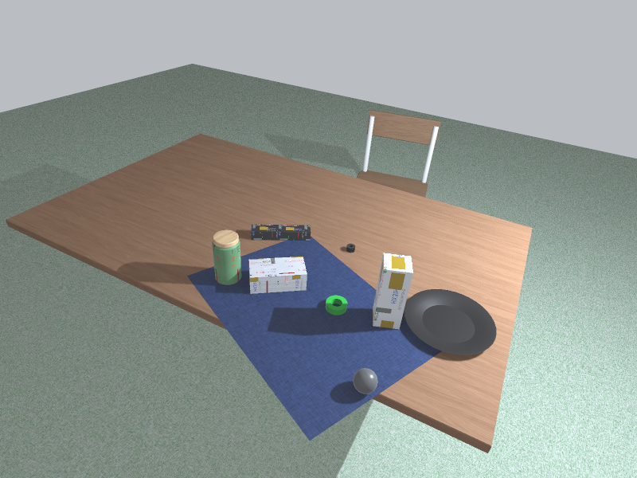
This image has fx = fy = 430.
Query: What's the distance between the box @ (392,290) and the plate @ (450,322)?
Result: Estimated: 0.23 meters.
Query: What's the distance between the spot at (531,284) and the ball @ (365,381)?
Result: Estimated: 2.07 meters.
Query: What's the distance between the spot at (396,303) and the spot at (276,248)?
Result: Estimated: 0.49 meters.
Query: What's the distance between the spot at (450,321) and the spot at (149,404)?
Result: Estimated: 1.33 meters.
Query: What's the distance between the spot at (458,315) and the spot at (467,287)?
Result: Estimated: 0.14 meters.
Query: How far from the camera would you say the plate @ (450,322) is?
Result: It's about 1.20 meters away.
